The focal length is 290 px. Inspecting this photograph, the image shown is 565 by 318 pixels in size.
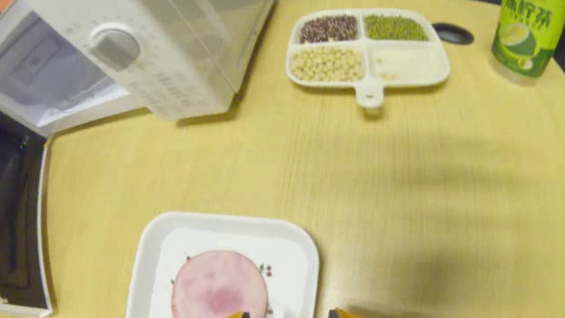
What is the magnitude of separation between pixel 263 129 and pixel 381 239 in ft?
0.470

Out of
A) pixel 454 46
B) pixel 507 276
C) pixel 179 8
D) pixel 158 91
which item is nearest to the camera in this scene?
pixel 507 276

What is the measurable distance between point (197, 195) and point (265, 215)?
0.067 m

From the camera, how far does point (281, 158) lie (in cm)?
22.8

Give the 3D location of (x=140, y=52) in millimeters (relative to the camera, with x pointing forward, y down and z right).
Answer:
(169, -89, -97)

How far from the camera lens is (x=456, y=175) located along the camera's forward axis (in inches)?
7.11

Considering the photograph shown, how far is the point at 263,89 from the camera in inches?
10.87

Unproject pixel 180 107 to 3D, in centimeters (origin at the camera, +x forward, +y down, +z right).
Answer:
(24.1, -5.5, -9.0)

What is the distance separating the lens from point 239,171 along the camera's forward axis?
9.21 inches

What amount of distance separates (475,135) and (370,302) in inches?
6.58

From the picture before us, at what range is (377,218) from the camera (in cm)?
18.1

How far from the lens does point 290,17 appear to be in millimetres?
345

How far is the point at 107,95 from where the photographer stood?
0.295 m

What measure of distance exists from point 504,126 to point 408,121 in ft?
0.303

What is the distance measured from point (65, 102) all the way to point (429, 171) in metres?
0.473

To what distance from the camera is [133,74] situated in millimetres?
192

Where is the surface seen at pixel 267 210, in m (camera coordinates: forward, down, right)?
(0.208, 0.043, -0.011)

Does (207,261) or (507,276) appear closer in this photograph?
(507,276)

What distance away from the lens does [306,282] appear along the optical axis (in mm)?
168

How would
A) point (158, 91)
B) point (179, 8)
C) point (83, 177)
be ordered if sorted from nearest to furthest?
point (179, 8), point (158, 91), point (83, 177)

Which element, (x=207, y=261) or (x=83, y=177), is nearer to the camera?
(x=207, y=261)

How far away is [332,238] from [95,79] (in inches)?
15.28

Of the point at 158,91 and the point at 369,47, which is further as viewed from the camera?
the point at 369,47
